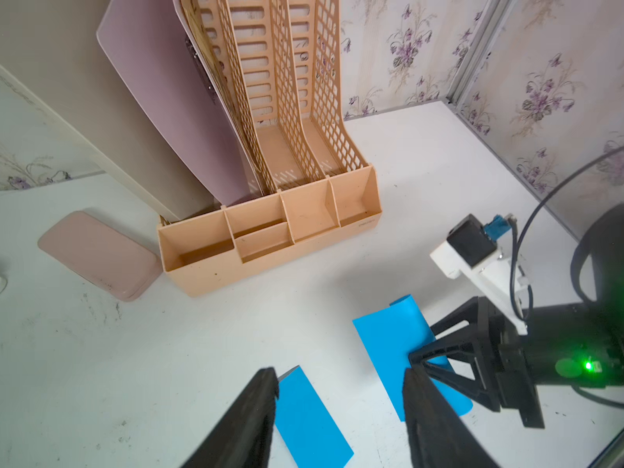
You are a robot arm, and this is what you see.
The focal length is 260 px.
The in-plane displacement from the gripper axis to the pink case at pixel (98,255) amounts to 346 mm left and 109 mm down.
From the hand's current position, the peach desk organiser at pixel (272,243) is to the left.
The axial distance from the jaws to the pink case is 256 mm.
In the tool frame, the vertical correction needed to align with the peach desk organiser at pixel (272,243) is 114 mm down.
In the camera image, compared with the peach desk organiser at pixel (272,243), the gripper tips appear lower.
